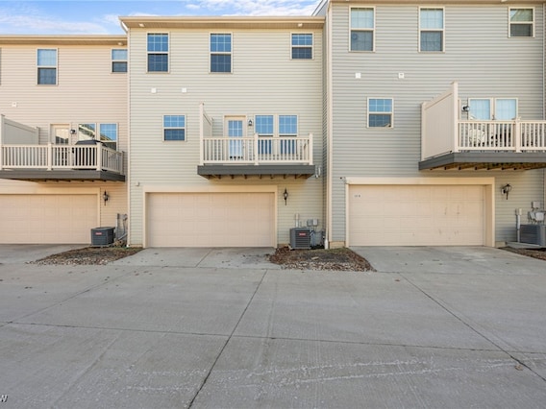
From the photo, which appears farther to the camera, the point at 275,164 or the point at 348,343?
the point at 275,164

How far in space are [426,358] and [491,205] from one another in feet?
29.0

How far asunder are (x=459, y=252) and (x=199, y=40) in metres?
11.0

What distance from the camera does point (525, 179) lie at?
9.77 meters

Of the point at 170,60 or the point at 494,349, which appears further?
the point at 170,60

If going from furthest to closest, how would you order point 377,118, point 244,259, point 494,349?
point 377,118
point 244,259
point 494,349

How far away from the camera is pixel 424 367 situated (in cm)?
292

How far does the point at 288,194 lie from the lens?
9946 millimetres

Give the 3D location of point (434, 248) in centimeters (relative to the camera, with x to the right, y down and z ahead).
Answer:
(524, 143, 944)

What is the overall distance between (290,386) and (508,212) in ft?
34.8

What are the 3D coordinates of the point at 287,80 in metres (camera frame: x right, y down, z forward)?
(0.51, -4.42, 10.03)

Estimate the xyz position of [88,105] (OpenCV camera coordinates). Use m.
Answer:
(-7.07, -3.81, 10.51)

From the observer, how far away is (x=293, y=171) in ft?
28.4

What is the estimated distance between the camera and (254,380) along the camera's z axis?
263 centimetres

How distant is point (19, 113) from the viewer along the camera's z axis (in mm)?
10355

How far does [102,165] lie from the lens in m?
9.28

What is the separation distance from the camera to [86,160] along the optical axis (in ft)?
30.3

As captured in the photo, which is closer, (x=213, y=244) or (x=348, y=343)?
(x=348, y=343)

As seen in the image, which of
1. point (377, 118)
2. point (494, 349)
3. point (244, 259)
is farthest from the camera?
point (377, 118)

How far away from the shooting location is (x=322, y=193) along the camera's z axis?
1001 cm

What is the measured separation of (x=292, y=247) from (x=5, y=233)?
36.2ft

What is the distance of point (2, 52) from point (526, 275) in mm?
17884

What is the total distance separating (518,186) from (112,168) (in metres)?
13.9
